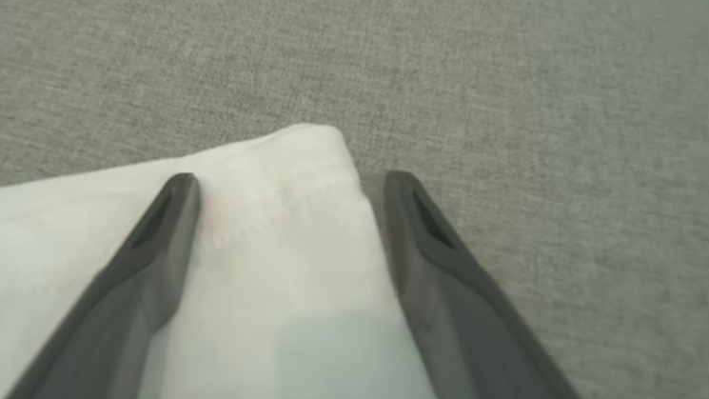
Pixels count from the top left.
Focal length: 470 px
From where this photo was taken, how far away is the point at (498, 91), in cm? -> 13 centimeters.
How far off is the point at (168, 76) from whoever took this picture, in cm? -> Estimated at 12 centimeters.
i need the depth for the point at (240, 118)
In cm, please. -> Maybe 12 centimeters.
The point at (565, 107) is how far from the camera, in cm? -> The depth is 14 centimeters.
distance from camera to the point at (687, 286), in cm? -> Somewhere near 12 centimeters.
